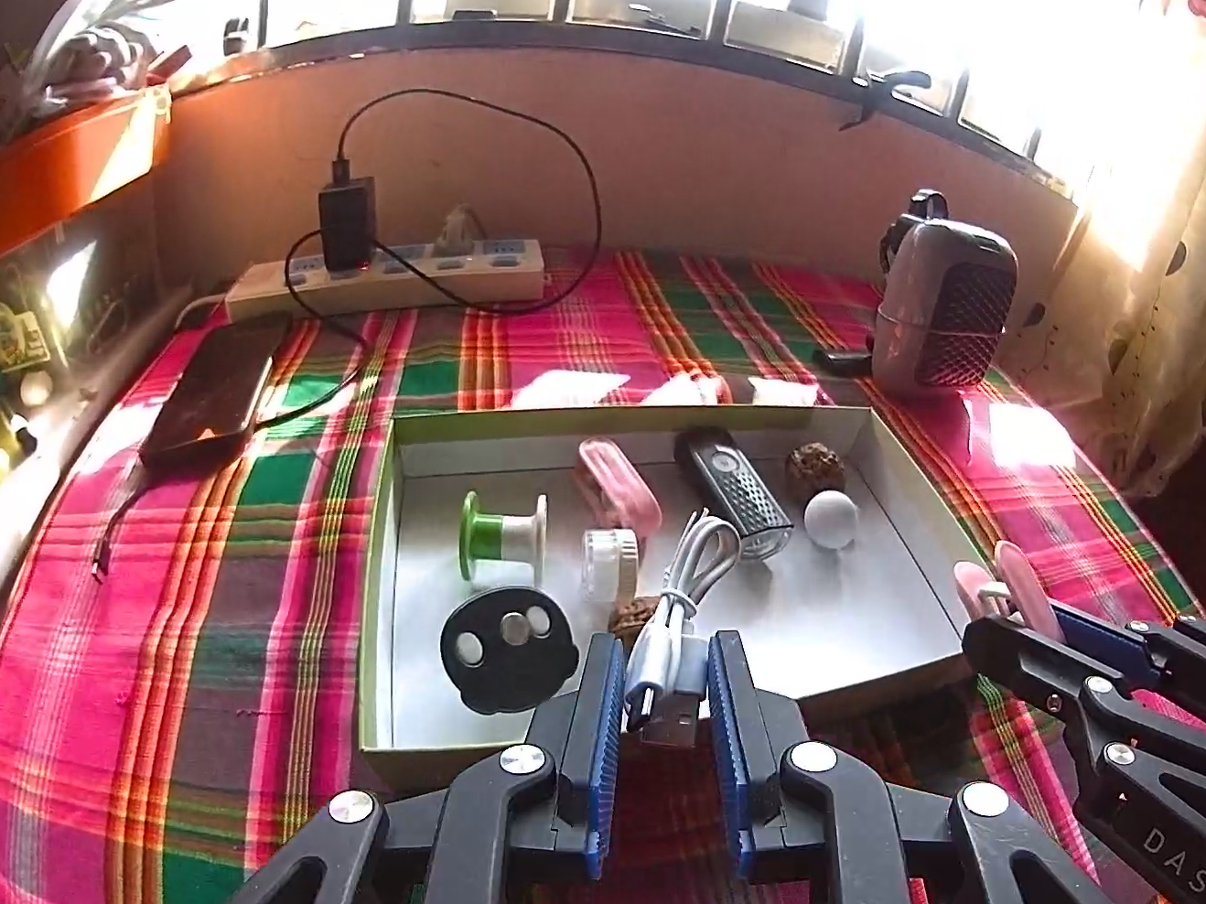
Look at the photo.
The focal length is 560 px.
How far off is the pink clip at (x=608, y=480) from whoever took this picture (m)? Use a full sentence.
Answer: From the viewpoint of this photo, the pink clip at (x=608, y=480) is 0.230 m away.
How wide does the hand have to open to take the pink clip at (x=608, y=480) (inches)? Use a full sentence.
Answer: The physical width of the pink clip at (x=608, y=480) comes out to 1.0 in.
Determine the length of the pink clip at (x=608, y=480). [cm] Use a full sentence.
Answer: Judging from the image, the pink clip at (x=608, y=480) is about 5.0 cm long.
